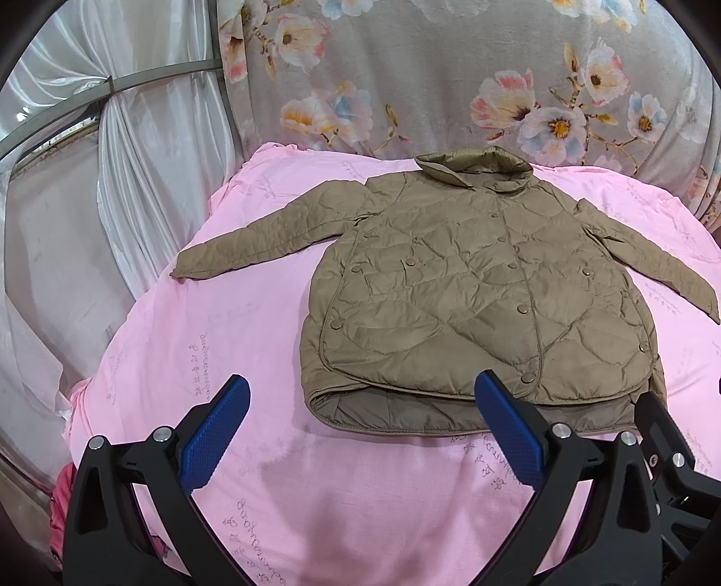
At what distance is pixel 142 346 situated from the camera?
326 millimetres

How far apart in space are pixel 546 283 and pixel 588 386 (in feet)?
0.473

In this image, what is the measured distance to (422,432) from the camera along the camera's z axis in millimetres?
207

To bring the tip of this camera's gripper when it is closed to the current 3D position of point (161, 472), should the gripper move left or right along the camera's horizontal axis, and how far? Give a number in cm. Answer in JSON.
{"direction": "left", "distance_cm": 5.0}

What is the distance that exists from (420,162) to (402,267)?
13.16 inches

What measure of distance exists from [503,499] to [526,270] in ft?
0.897

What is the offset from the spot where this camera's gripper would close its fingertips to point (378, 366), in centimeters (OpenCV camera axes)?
(1.7, 3.1, 11.2)

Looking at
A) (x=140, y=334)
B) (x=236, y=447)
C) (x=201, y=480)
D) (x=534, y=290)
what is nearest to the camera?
(x=201, y=480)

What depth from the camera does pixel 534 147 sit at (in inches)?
22.46

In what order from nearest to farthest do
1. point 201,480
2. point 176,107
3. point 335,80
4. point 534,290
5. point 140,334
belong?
point 201,480
point 534,290
point 140,334
point 176,107
point 335,80

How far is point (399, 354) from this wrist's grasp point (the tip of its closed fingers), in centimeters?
12.7

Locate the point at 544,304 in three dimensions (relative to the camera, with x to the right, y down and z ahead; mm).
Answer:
(212, 12, 270)

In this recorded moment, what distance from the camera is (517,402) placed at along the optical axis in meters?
0.079

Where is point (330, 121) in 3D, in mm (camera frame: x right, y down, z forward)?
(-82, -475, 661)

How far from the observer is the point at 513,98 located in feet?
1.580

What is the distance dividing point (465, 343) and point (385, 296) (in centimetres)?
11.0

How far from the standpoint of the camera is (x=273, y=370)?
0.925 feet

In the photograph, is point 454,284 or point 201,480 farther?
point 454,284

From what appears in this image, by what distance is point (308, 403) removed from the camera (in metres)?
0.227

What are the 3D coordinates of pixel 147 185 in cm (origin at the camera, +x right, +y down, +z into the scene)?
(-43.3, -22.0, 40.6)

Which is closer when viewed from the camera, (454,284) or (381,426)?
(381,426)

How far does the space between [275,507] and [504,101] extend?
857 mm

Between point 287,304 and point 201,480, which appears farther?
point 287,304

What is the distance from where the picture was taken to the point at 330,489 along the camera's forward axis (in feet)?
0.653

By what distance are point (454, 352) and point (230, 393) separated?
0.206m

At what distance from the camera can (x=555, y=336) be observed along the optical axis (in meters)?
0.238

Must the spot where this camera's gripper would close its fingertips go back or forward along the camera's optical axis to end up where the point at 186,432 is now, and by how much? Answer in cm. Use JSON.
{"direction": "back", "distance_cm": 6.7}
